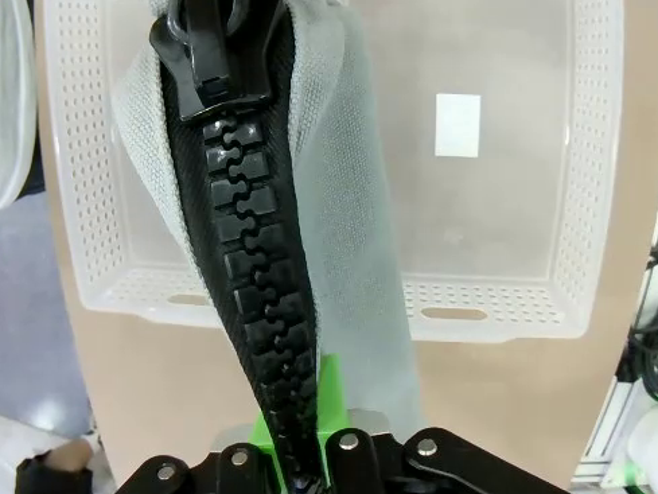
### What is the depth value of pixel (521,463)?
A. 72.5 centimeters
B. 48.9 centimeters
B.

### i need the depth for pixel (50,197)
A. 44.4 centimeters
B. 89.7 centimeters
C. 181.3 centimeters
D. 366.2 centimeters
A.

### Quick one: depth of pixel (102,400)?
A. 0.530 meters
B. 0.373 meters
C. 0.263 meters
A.

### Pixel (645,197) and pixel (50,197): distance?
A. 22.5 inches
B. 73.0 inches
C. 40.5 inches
A.

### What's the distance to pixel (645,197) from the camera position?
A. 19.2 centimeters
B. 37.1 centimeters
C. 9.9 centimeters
B.

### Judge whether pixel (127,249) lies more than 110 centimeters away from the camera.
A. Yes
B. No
B.

